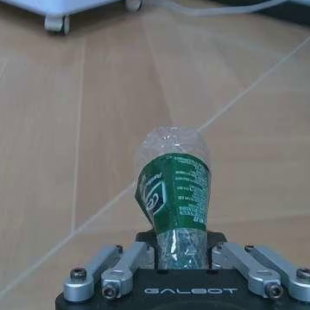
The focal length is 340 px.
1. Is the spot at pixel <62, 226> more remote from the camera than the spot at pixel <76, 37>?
no
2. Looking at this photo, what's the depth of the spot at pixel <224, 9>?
36.1 inches
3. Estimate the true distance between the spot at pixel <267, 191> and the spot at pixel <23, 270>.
11.0 inches
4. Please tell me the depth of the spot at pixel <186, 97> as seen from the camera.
22.1 inches
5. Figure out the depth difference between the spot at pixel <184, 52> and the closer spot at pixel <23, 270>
15.3 inches
